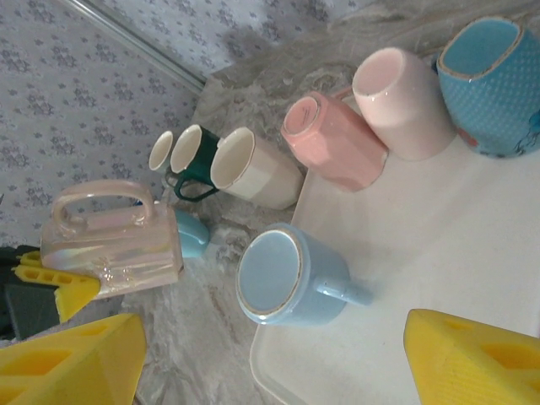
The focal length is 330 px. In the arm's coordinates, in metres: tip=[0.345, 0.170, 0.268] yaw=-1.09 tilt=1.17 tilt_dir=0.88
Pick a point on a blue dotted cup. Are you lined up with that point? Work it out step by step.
Blue dotted cup: at (489, 71)
Spot straight below the gripper: (497, 377)
Offset right in the image: about 0.082 m, after correcting for the viewing angle (in raw pixels, the point is left of the landing spot)
Offset up in the image: about 0.175 m
Image right, in the arm's axes = (cos(yaw), sin(yaw)) = (cos(-1.09), sin(-1.09)) = (0.462, -0.887)
Image up, in the arm's axes = (-sin(yaw), cos(yaw)) = (0.887, 0.462)
Move = offset right * image right + offset up * image up = 0.082 * (0.462, -0.887) + 0.175 * (0.887, 0.462) = (0.193, 0.008) m
Goal = tip + move = (0.345, 0.170) + (0.193, 0.008) = (0.538, 0.178) m
Length of the move = sqrt(0.193^2 + 0.008^2) = 0.193 m
Lined up (within 0.02 m)? 0.193 >= 0.02, so no
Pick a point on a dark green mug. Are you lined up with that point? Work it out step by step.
Dark green mug: at (196, 164)
Spot straight below the gripper: (497, 377)
Offset right in the image: about -0.277 m
Offset up in the image: about 0.299 m
Image right, in the arm's axes = (cos(yaw), sin(yaw)) = (cos(-1.09), sin(-1.09)) = (0.462, -0.887)
Image up, in the arm's axes = (-sin(yaw), cos(yaw)) = (0.887, 0.462)
Move = offset right * image right + offset up * image up = -0.277 * (0.462, -0.887) + 0.299 * (0.887, 0.462) = (0.137, 0.384) m
Goal = tip + move = (0.345, 0.170) + (0.137, 0.384) = (0.482, 0.554) m
Length of the move = sqrt(0.137^2 + 0.384^2) = 0.408 m
Lined up (within 0.02 m)? 0.408 >= 0.02, so no
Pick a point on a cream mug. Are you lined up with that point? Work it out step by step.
Cream mug: at (257, 173)
Spot straight below the gripper: (497, 377)
Offset right in the image: about -0.156 m
Offset up in the image: about 0.224 m
Image right, in the arm's axes = (cos(yaw), sin(yaw)) = (cos(-1.09), sin(-1.09)) = (0.462, -0.887)
Image up, in the arm's axes = (-sin(yaw), cos(yaw)) = (0.887, 0.462)
Move = offset right * image right + offset up * image up = -0.156 * (0.462, -0.887) + 0.224 * (0.887, 0.462) = (0.127, 0.242) m
Goal = tip + move = (0.345, 0.170) + (0.127, 0.242) = (0.472, 0.412) m
Length of the move = sqrt(0.127^2 + 0.242^2) = 0.273 m
Lined up (within 0.02 m)? 0.273 >= 0.02, so no
